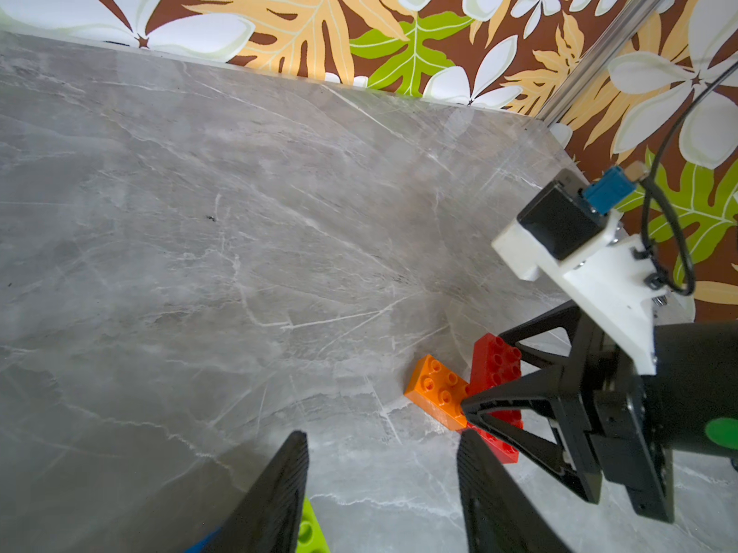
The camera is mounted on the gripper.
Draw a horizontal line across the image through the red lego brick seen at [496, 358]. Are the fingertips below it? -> Yes.
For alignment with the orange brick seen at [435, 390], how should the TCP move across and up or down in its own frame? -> To center the orange brick seen at [435, 390] on the tool axis, the gripper moves 4.1 cm to the right and 9.5 cm down.
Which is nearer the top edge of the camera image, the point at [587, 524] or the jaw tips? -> The jaw tips are closer to the top edge than the point at [587, 524].
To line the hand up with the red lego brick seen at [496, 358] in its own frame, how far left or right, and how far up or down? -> Move the gripper 9.0 cm to the right and 7.9 cm down.
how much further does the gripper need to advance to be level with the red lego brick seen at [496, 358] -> Roughly 12.8 cm ahead of the tips.
